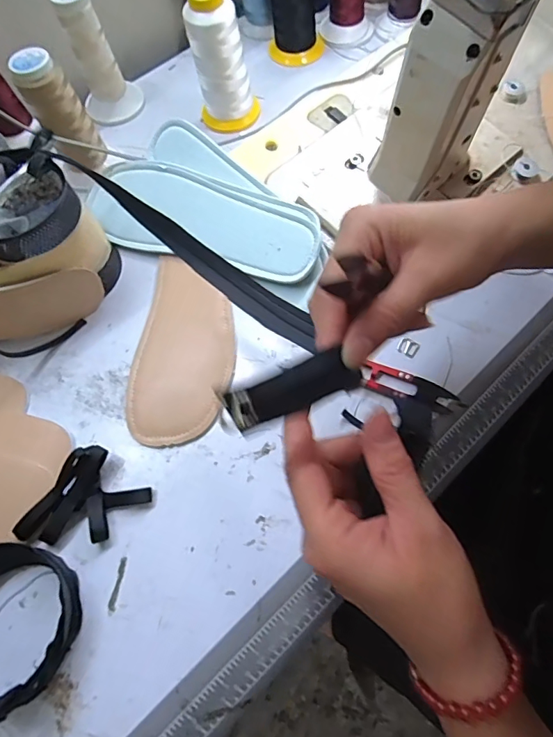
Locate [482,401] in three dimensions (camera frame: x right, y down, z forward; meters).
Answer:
(0.160, 0.022, 0.357)

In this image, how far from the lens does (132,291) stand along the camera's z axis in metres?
0.423

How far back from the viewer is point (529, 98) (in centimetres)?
43.6

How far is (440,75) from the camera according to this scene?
290 mm

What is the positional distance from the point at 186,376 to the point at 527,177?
1.151 ft

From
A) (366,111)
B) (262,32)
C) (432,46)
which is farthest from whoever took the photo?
(262,32)

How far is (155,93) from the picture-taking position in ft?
1.714

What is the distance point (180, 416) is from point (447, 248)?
0.235m

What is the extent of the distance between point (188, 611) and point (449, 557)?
7.46 inches

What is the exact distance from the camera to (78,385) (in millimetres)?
396

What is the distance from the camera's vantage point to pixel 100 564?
1.121 ft

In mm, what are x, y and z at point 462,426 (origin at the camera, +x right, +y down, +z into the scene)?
(143, 41, 354)

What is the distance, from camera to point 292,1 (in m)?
0.462

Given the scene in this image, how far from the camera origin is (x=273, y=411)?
0.689 feet

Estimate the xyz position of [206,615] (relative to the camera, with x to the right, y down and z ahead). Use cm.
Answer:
(-4.3, 15.6, 32.2)

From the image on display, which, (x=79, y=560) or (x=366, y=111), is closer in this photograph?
(x=79, y=560)

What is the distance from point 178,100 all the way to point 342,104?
19.2 cm

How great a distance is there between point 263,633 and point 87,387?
0.739 ft

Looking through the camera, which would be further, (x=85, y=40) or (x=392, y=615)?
(x=85, y=40)

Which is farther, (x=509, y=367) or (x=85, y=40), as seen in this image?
(x=85, y=40)

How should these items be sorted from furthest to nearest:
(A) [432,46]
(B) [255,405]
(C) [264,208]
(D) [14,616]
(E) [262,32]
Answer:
(E) [262,32] → (C) [264,208] → (D) [14,616] → (A) [432,46] → (B) [255,405]

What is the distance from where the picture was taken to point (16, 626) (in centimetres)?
33.4

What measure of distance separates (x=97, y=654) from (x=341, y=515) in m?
0.208
